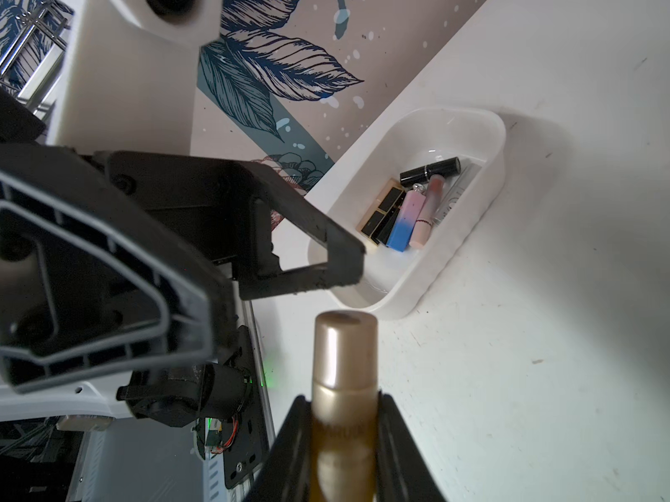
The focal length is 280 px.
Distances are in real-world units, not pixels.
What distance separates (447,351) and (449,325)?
24 millimetres

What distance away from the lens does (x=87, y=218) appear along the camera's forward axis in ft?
0.211

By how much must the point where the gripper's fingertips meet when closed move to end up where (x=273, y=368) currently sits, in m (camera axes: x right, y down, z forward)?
(-0.091, 0.108, 0.314)

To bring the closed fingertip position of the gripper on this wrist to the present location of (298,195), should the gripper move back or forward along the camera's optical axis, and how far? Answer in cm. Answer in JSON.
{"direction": "forward", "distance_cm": 2.9}

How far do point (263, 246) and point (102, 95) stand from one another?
0.080 metres

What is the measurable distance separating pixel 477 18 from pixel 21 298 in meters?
0.632

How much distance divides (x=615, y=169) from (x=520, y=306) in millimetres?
146

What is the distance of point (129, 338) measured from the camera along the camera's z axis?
0.070m

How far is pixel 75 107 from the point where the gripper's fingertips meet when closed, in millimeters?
136

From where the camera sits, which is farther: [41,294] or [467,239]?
[467,239]

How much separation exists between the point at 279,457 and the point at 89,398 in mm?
319

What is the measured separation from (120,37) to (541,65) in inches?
17.49

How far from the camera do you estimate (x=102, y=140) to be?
0.111m

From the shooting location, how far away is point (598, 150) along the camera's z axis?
26.6cm

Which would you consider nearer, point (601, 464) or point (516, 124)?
point (601, 464)

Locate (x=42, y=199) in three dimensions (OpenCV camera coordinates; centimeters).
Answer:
(-6.7, -1.1, 6.6)

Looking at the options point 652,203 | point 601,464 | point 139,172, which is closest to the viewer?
point 139,172

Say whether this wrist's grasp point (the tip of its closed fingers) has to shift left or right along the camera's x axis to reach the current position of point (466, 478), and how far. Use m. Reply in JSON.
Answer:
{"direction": "right", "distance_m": 0.102}

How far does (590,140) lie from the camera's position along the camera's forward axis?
0.274 meters

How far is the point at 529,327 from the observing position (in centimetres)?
23.9

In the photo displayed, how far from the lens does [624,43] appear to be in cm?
29.4

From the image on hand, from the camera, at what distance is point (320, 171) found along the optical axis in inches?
24.35

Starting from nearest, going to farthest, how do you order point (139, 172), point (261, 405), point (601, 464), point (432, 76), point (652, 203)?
point (139, 172) < point (601, 464) < point (652, 203) < point (261, 405) < point (432, 76)

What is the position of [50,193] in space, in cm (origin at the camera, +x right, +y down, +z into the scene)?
(-6.5, -1.2, 6.5)

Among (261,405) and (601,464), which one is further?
(261,405)

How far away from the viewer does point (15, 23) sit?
365mm

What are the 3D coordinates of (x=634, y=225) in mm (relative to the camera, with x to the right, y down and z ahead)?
(245, -20, 225)
